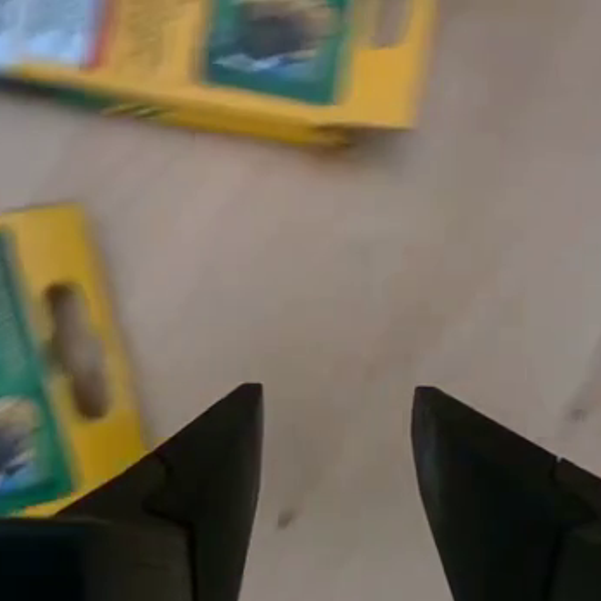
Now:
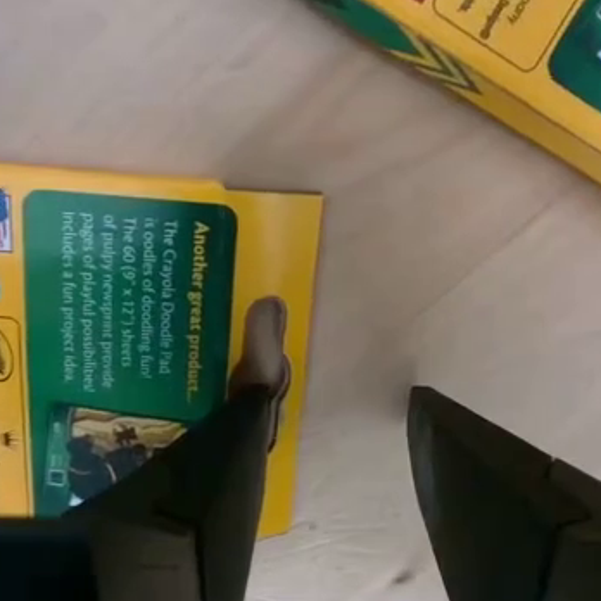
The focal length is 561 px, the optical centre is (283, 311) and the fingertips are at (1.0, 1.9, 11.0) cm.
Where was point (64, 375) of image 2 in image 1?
out of view
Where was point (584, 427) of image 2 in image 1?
[378, 324]
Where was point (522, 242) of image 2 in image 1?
[260, 200]
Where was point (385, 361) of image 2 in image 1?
[193, 312]
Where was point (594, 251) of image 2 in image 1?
[314, 188]
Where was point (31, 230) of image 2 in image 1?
out of view
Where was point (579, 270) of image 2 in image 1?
[310, 204]
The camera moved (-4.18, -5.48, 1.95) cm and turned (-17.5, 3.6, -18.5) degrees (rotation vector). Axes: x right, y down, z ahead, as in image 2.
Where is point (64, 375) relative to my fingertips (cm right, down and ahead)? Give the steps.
In image 1: out of view, so can't triangulate
Depth by eye ~ 9.8 cm
Right of the camera = (x - centre x) * depth / focal length = (64 - 283) * 9.8 / 561 = -3.8 cm
Down from the camera = (y - centre y) * depth / focal length = (375 - 311) * 9.8 / 561 = 1.1 cm
Offset = (right, down, depth) - fingertips = (-3.8, 1.1, 9.8) - (1.0, 1.9, 11.0) = (-4.8, -0.8, -1.2) cm
Is that point where the fingertips would close? maybe
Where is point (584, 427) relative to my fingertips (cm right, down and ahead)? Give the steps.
In image 1: (378, 324)
Lens distortion: small
With the camera's turn undone = (378, 324) rotated by (17.5, -3.6, 18.5) degrees = (364, 177)
Parallax in y = 177 - 427 = -250 px
Pixels from centre = 177 - 311 = -134 px
Depth = (focal length * move down - pixels from centre * move ahead) / parallax = (561 * (-5.48) - (-134) * 1.95) / (-250) = (-3074.28 - (-261.3)) / (-250) = -2812.98 / (-250) = 11.3 cm
Right of the camera = (x - centre x) * depth / focal length = (584 - 283) * 11.3 / 561 = 6.1 cm
Down from the camera = (y - centre y) * depth / focal length = (427 - 311) * 11.3 / 561 = 2.3 cm
Offset = (right, down, depth) - fingertips = (6.1, 2.3, 11.3) - (1.0, 1.9, 11.0) = (5.1, 0.4, 0.3) cm
Is that point where the fingertips would close? no
